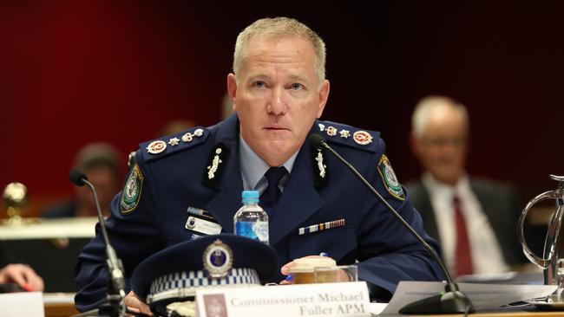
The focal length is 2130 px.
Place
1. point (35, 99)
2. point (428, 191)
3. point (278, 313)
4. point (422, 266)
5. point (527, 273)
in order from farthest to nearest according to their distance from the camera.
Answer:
1. point (35, 99)
2. point (428, 191)
3. point (527, 273)
4. point (422, 266)
5. point (278, 313)

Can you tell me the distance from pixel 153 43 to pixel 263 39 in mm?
10004

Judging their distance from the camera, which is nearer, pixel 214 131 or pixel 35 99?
pixel 214 131

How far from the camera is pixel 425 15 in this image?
55.5ft

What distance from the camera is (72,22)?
15.3m

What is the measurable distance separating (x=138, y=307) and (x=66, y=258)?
4429 millimetres

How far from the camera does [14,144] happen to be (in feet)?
49.2

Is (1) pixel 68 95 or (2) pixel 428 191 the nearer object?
(2) pixel 428 191

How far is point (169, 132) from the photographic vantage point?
44.8 feet

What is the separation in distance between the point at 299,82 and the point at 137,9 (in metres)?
10.0

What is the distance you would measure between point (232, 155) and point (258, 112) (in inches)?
12.3

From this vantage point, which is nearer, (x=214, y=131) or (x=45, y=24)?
(x=214, y=131)

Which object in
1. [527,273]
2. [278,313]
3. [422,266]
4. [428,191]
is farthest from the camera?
[428,191]

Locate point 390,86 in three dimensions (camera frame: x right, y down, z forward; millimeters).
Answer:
(896, -601, 17672)

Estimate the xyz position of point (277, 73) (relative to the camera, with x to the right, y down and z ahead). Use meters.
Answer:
(-0.01, -0.23, 5.76)

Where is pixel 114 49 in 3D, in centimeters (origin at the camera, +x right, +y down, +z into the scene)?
(-122, -79, 1551)

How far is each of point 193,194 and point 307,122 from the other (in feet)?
1.26

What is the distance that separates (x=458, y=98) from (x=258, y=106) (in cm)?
1051

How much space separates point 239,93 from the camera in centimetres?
595

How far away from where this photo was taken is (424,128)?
11609 mm

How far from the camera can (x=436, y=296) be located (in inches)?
177

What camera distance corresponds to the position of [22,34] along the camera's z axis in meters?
15.1

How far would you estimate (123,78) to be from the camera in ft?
50.8
